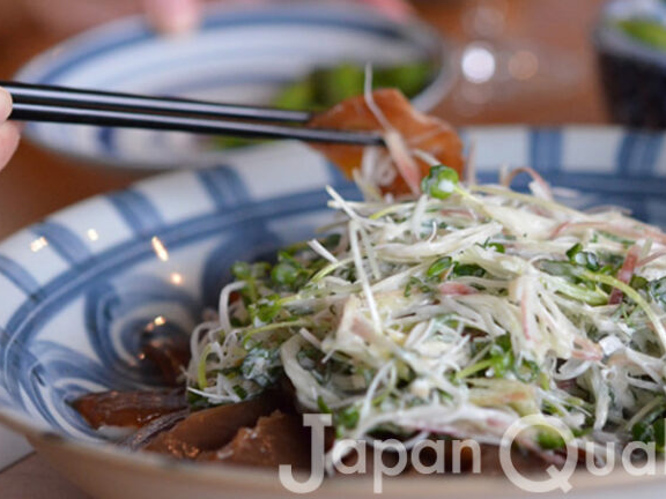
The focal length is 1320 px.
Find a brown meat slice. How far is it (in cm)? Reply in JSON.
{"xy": [402, 124], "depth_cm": 45.4}
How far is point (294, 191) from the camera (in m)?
0.48
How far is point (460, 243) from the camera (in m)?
0.38
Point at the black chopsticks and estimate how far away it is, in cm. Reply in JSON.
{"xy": [167, 113], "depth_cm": 39.9}
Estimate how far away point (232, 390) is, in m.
0.37
